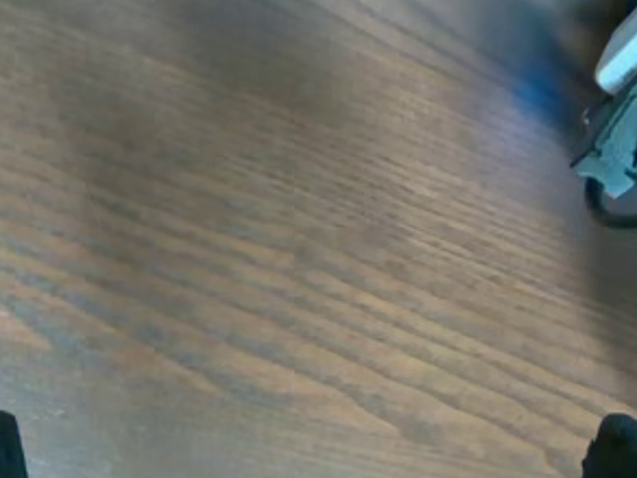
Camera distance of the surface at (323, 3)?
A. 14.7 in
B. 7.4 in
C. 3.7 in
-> A. 14.7 in
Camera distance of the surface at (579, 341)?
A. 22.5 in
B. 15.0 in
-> B. 15.0 in
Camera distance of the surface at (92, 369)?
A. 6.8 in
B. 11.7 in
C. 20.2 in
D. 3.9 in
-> B. 11.7 in
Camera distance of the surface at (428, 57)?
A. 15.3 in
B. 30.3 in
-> A. 15.3 in
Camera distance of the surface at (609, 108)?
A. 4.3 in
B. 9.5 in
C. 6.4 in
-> B. 9.5 in
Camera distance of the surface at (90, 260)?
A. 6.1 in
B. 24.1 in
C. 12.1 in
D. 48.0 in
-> C. 12.1 in
